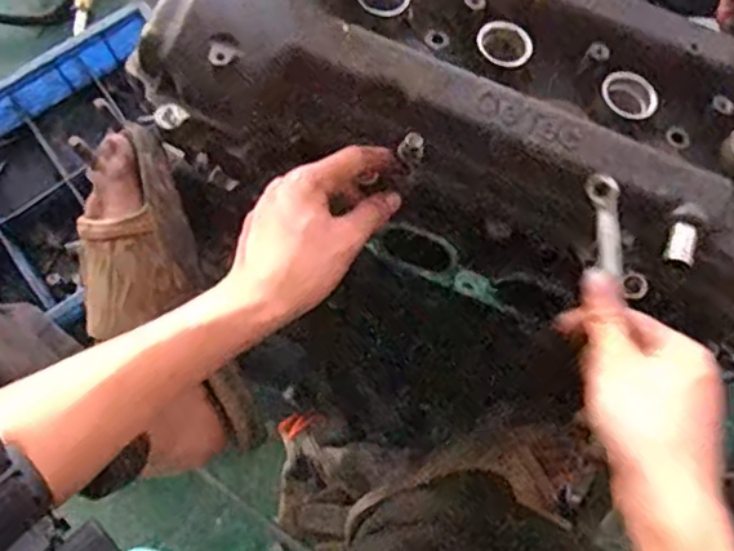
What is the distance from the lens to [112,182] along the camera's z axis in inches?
20.47

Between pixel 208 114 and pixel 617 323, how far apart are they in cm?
28.3

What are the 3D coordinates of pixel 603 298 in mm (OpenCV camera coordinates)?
(131, 12, 423)

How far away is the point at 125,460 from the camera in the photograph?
499 mm

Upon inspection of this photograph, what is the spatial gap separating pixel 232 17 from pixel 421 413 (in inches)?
18.05

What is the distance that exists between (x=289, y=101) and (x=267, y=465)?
612 mm

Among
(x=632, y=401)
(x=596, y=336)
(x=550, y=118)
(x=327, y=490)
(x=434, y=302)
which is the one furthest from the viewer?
(x=327, y=490)

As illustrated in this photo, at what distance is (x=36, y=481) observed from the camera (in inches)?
13.72

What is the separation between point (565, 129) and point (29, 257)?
2.558 ft

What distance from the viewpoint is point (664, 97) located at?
0.50 meters

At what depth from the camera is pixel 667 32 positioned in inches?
19.33

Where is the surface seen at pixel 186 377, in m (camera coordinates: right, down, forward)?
(-0.093, 0.052, 0.405)

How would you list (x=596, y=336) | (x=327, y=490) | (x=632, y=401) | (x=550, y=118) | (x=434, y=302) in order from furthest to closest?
(x=327, y=490)
(x=434, y=302)
(x=550, y=118)
(x=596, y=336)
(x=632, y=401)

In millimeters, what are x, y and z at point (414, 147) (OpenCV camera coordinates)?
(30, -79, 465)

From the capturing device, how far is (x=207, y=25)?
47.7 centimetres

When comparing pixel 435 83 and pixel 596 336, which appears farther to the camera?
pixel 435 83

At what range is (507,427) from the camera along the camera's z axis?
0.76m

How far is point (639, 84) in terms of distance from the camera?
48.2 centimetres

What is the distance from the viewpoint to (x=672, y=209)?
0.46 meters

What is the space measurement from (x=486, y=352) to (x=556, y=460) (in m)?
0.12

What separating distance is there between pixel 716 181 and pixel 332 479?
64.1cm

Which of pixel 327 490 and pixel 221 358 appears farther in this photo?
pixel 327 490

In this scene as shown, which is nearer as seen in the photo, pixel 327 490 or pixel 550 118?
pixel 550 118
